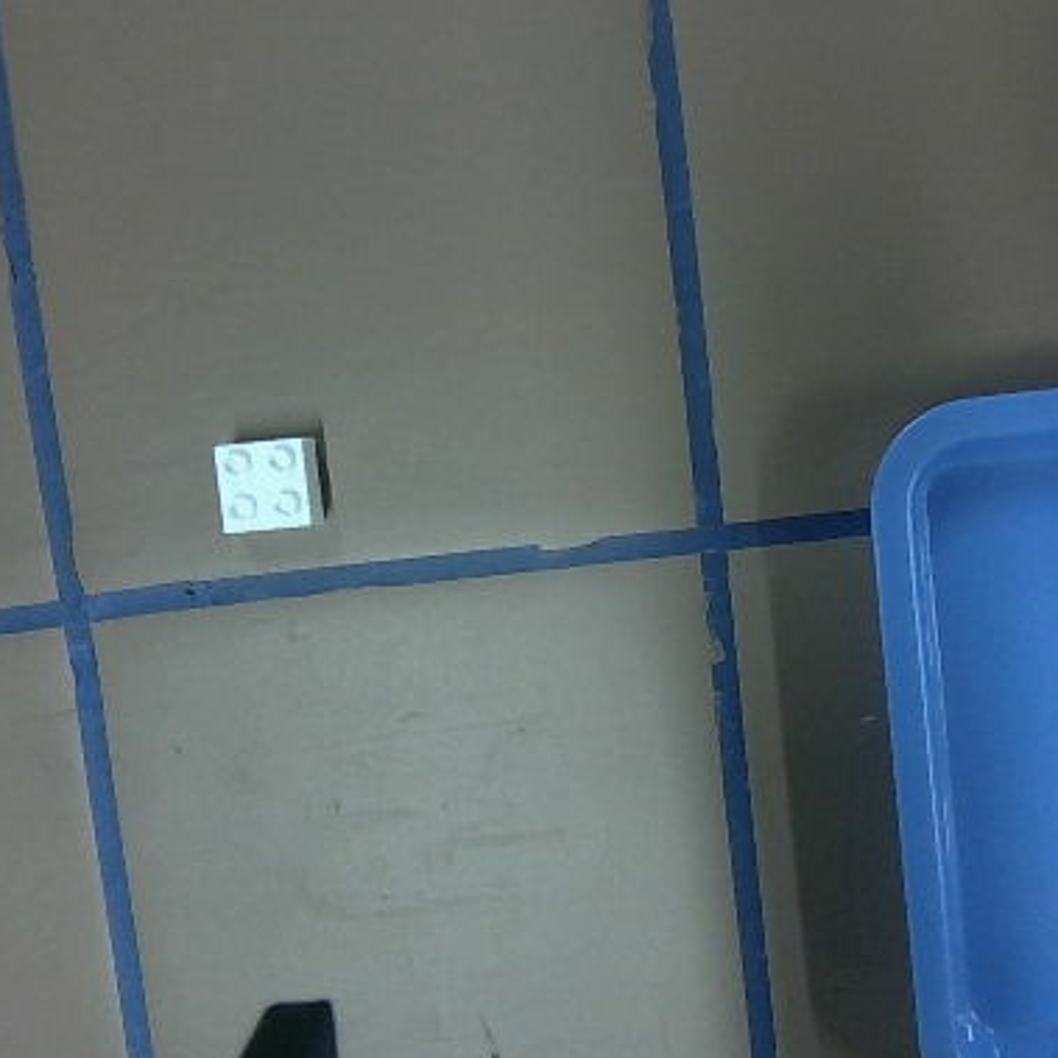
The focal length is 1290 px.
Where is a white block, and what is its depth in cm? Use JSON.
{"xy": [269, 484], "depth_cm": 46.4}
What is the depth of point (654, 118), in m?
0.466
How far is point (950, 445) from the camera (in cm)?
44.3
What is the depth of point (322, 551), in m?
0.484
